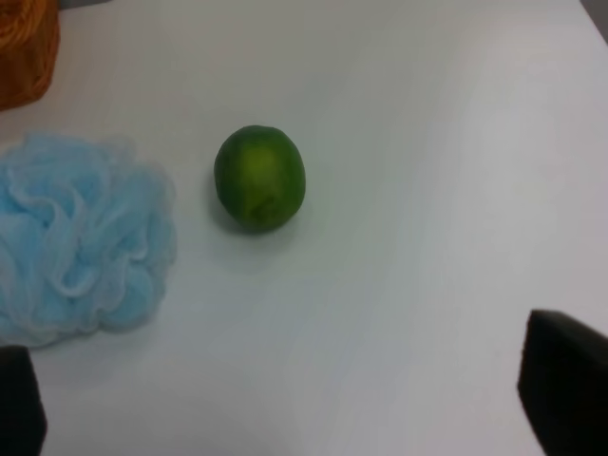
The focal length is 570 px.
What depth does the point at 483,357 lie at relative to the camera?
0.353ft

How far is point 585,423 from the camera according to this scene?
0.270ft

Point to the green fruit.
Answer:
(259, 178)

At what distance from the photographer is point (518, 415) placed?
9.6cm

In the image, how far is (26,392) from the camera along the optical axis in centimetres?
9.6

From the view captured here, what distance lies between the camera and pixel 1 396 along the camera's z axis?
92 mm

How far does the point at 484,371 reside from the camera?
10.8 centimetres
